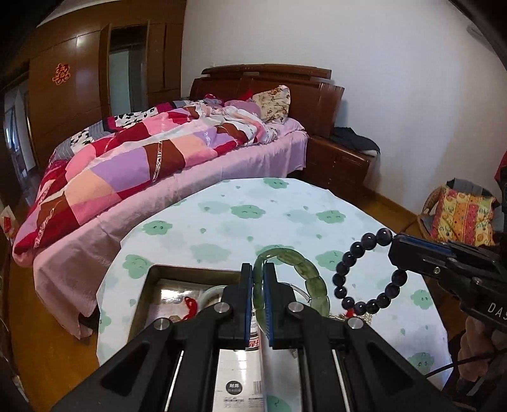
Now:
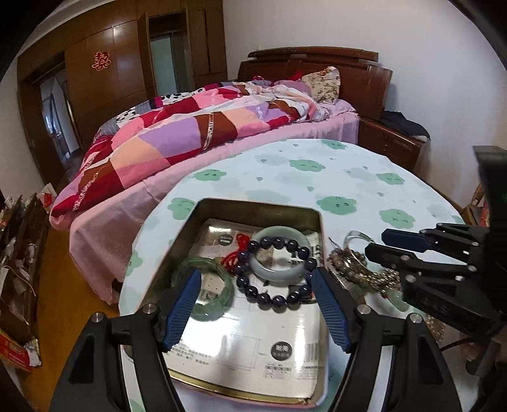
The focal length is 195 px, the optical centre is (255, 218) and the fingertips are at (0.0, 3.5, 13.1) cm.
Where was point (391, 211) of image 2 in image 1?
[328, 253]
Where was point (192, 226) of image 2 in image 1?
[146, 291]
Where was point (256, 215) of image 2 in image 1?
[200, 277]
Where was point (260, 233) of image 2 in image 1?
[206, 293]
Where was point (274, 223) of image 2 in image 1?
[217, 283]
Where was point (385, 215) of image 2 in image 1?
[322, 259]
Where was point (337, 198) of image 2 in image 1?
[276, 246]
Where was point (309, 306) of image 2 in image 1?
[252, 353]
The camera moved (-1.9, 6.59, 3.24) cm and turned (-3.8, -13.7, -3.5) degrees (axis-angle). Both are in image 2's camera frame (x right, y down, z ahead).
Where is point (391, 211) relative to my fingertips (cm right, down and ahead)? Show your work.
Same point in image 1: (328, 253)
Lens distortion: too large to triangulate
Depth ≈ 26.8 cm
Right of the camera ≈ 22.6 cm
Down from the camera ≈ -1.1 cm
From the fingertips = (right, down, depth) - fingertips = (22.6, -1.1, 26.8) - (0.0, 3.5, 13.1) = (22.6, -4.6, 13.7) cm
Between the fingers? no
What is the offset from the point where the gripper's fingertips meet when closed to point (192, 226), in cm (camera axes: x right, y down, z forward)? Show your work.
Same point in image 1: (146, 291)
Lens distortion: too large to triangulate
Depth ≈ 22.3 cm
Right of the camera ≈ -7.5 cm
Down from the camera ≈ 1.0 cm
From the fingertips = (right, down, depth) - fingertips = (-7.5, 1.0, 22.3) - (0.0, 3.5, 13.1) = (-7.5, -2.5, 9.2) cm
Between the fingers? no
